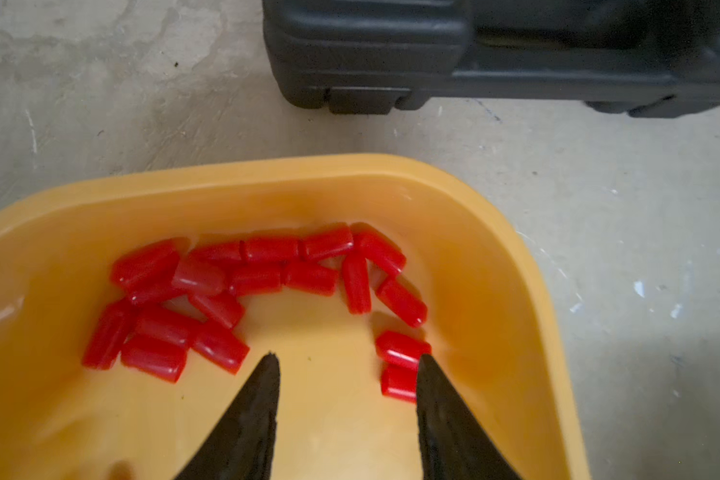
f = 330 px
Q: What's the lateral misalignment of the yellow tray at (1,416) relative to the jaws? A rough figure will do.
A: Left 0.10 metres
